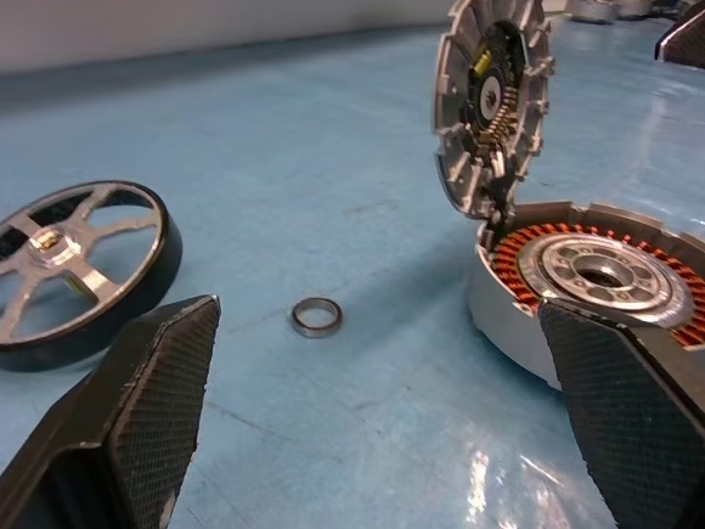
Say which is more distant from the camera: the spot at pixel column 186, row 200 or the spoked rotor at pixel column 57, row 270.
The spot at pixel column 186, row 200.
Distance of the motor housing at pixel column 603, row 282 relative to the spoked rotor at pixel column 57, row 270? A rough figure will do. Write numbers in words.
Twenty centimetres.
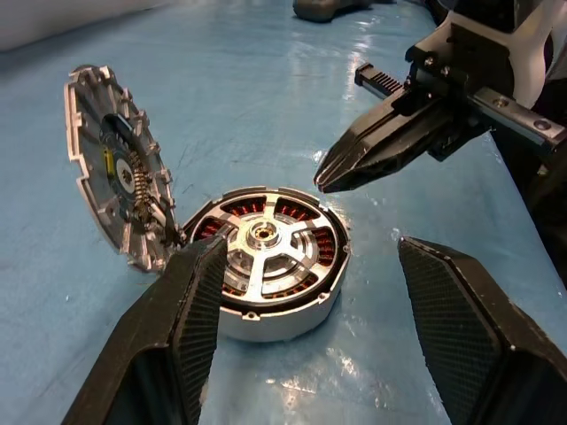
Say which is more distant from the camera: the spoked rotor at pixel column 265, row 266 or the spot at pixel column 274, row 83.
The spot at pixel column 274, row 83.
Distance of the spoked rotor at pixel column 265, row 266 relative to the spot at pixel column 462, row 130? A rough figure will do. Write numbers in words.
Twelve centimetres.
